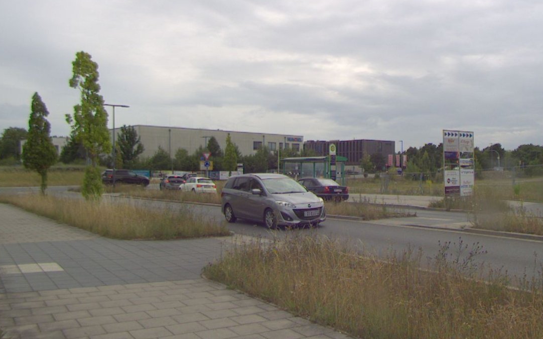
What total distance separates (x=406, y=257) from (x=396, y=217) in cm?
767

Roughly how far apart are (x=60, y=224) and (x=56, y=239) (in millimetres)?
4059

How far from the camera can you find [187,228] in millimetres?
13016

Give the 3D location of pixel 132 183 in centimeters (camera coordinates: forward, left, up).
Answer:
(4311, 1158, -120)

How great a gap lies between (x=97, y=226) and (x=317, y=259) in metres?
7.97

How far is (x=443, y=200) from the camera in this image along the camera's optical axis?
21999mm

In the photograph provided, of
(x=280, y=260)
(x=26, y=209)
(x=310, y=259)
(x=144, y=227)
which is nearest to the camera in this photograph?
(x=310, y=259)

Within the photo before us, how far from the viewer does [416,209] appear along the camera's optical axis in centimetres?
1935

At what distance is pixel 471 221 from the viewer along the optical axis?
12567 millimetres

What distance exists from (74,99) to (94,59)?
180cm

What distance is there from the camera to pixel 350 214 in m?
16.3

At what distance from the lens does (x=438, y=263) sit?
722 cm

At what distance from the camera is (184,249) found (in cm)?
1034

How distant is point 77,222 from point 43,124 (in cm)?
1593

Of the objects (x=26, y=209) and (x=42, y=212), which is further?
(x=26, y=209)

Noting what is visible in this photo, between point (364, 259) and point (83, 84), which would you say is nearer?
point (364, 259)

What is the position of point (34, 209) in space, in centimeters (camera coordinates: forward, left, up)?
(2148, 969, -161)

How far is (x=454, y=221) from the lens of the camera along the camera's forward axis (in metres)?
13.5

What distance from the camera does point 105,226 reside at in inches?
516

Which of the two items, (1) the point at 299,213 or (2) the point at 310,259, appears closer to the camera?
(2) the point at 310,259

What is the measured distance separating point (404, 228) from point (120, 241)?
6.99 meters

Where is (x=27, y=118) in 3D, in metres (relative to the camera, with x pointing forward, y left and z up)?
(28.79, 13.34, 2.72)

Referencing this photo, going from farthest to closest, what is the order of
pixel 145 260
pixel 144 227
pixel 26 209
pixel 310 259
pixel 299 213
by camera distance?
pixel 26 209 → pixel 299 213 → pixel 144 227 → pixel 145 260 → pixel 310 259
